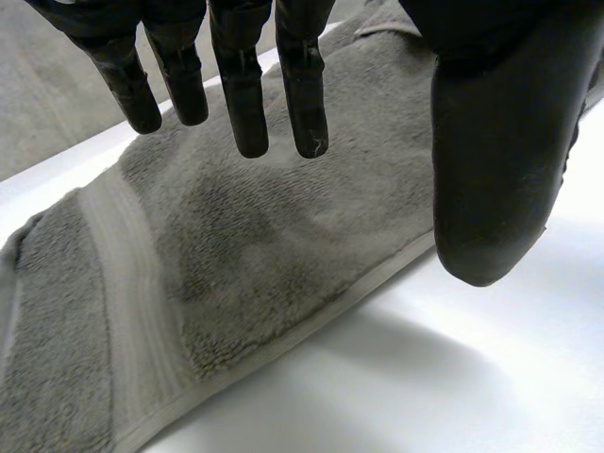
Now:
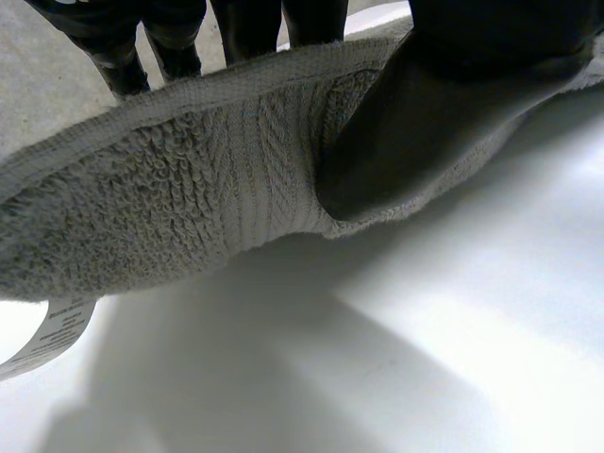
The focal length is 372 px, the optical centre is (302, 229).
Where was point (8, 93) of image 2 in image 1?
out of view
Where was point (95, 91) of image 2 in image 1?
[31, 127]
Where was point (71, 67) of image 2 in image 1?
[1, 103]
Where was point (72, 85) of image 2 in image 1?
[3, 122]
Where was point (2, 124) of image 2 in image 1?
out of view
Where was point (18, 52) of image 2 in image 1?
out of view
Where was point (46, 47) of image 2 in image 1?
out of view
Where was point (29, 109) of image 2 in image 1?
out of view
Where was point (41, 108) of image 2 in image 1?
out of view
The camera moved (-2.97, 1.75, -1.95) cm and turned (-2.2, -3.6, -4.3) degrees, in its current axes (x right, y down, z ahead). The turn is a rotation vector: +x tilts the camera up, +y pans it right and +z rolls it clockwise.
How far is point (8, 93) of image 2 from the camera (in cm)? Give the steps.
Match in image 1: out of view, so can't triangulate
Depth by eye: about 55.5 cm
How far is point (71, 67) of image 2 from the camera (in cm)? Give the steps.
Match in image 1: (1, 103)
Lens distortion: small
Without the rotation = (1, 103) rotated by (2.2, 3.6, 4.3) degrees = (44, 72)
Shift in x = 44 - 71 = -27 px
Pixels from centre = 44 - 302 = -258 px
Depth = (focal length * move right - pixels from centre * move ahead) / shift = (372 * (-2.97) - (-258) * (-1.95)) / (-27) = (-1104.84 - 503.1) / (-27) = -1607.94 / (-27) = 59.6 cm
